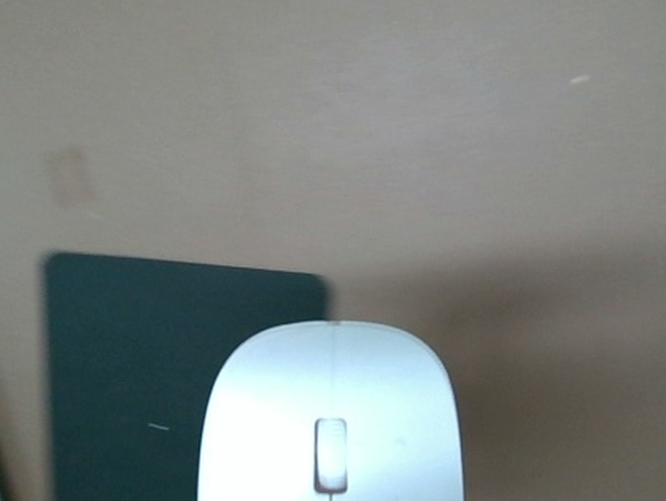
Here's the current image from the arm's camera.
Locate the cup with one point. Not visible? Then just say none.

none

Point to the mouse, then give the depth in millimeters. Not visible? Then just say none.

(331,500), 129 millimetres

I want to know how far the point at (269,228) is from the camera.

324 millimetres

